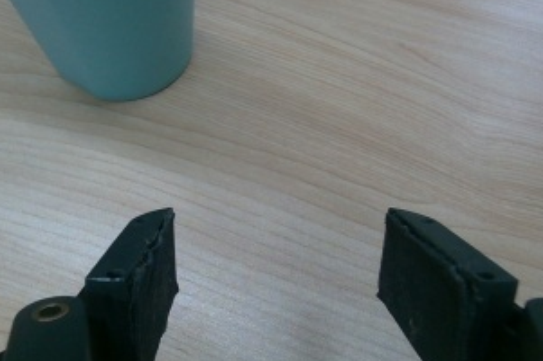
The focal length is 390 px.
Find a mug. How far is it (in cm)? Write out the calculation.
Location: (114, 38)
Endpoints: (42, 47), (192, 47)
Size in pixels = 192 - 42 = 150 px
Physical size: about 6.6 cm
Depth = focal length * physical size / size in pixels = 390 * 6.6 / 150 = 17.2 cm
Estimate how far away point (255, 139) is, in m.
0.18
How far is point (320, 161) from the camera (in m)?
0.18
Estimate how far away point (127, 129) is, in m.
0.18
